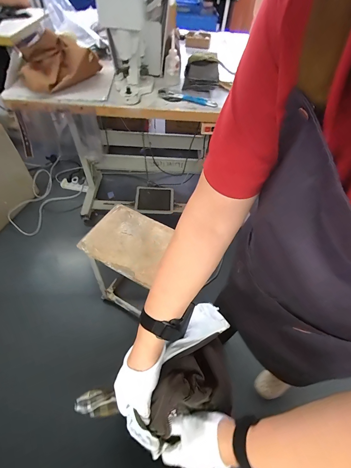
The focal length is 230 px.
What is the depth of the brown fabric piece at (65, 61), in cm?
91.9
